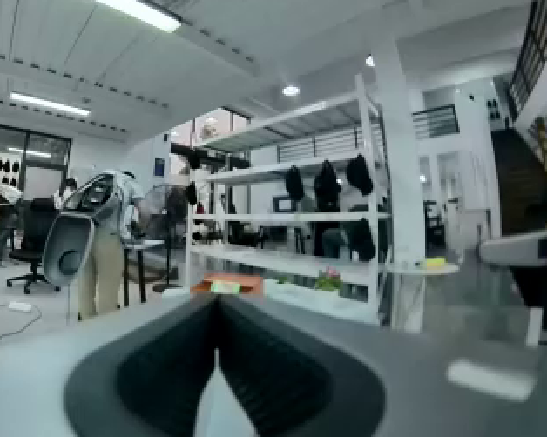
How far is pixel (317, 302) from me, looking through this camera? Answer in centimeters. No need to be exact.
About 107 cm.
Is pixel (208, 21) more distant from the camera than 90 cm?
Yep.
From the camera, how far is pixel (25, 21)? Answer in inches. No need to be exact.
I'd estimate 54 in.
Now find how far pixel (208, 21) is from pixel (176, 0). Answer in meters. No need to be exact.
Around 0.41 m, point to point.
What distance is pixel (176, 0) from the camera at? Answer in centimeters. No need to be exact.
Maybe 169 cm.
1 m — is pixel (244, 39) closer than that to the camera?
Nope.
